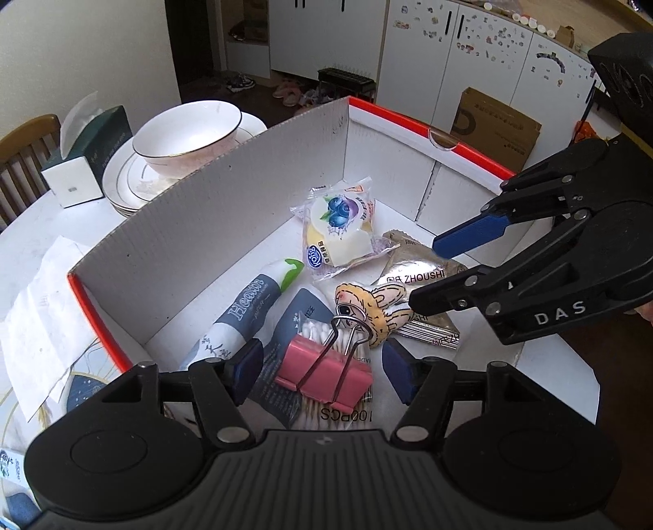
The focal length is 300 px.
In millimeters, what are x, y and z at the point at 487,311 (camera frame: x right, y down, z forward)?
(66, 16, 110)

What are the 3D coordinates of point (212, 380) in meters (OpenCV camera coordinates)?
(-0.034, 0.033, 0.085)

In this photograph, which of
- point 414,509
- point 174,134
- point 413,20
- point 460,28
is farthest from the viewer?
point 413,20

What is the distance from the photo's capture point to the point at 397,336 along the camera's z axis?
0.234 meters

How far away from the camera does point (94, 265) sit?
146 millimetres

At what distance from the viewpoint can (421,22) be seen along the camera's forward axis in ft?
3.908

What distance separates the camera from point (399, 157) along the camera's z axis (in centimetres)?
27.1

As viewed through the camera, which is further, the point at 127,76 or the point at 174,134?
the point at 127,76

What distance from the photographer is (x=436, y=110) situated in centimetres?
153.2

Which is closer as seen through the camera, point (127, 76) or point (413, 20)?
point (127, 76)

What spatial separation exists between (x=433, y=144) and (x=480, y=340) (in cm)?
16.5

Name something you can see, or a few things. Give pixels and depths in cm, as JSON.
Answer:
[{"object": "pink binder clip", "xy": [324, 373], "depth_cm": 16.5}, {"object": "cotton swab pack", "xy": [347, 412], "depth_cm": 16.9}, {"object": "box", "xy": [229, 229], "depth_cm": 24.0}]

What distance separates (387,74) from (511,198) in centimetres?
185.1

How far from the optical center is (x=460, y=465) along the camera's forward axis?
0.153ft

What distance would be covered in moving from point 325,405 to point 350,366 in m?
0.032

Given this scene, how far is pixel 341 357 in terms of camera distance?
0.569 ft

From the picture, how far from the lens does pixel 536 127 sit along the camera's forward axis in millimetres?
1124

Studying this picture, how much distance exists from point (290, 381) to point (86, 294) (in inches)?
5.15
